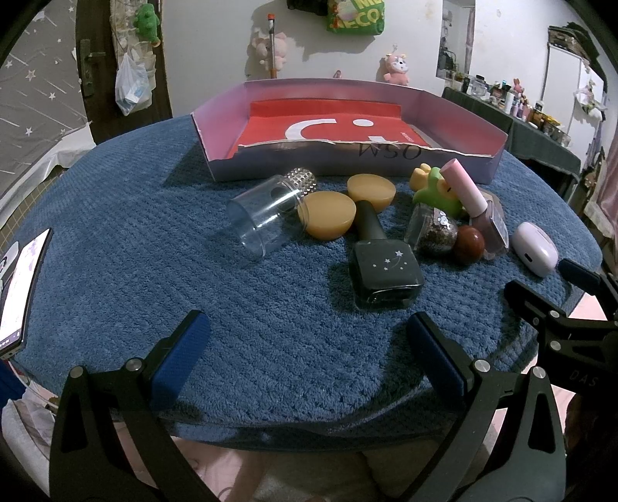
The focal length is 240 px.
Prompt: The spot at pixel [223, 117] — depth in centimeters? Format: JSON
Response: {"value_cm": 22.7}

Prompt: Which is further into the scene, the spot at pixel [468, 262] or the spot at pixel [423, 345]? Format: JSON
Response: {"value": "spot at pixel [468, 262]"}

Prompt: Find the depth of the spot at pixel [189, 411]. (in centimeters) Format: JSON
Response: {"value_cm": 7.7}

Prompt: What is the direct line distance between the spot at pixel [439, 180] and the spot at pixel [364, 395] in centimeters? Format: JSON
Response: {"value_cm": 14.6}

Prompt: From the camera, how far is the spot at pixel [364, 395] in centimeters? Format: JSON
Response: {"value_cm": 8.6}

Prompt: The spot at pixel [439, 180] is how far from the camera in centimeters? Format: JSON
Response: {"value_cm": 14.8}

